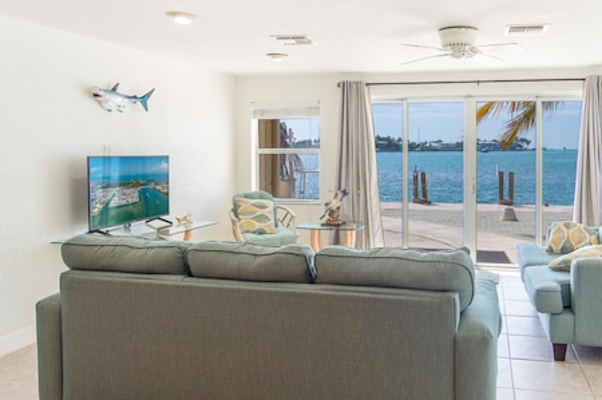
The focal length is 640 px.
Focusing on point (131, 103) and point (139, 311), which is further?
point (131, 103)

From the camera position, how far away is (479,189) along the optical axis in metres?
7.51

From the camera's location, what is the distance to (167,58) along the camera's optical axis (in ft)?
20.3

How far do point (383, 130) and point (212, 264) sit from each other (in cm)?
551

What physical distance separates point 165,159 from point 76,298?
3.26 metres

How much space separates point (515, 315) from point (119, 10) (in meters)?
3.81

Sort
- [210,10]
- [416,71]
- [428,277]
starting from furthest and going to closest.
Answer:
[416,71]
[210,10]
[428,277]

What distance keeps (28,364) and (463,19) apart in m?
3.66

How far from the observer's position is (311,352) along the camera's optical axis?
252 cm

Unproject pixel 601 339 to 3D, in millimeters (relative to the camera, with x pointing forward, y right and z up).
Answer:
(3978, 1837, -853)

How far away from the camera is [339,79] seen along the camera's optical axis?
755cm

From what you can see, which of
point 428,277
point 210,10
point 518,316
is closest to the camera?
point 428,277

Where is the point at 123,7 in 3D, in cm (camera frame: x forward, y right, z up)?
(406, -114, 124)

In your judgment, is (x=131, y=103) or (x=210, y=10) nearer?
(x=210, y=10)

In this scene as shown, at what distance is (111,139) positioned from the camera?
208 inches

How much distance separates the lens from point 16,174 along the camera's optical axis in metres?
4.25

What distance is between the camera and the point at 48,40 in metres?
4.56

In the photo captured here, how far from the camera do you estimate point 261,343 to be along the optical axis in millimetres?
2569

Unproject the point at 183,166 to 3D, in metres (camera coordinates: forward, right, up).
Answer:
(6.60, -1.22, 0.35)

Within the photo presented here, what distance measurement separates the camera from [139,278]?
272 cm

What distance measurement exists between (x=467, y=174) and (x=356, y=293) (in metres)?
5.34

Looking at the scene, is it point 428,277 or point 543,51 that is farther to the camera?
point 543,51

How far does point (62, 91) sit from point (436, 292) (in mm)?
3412
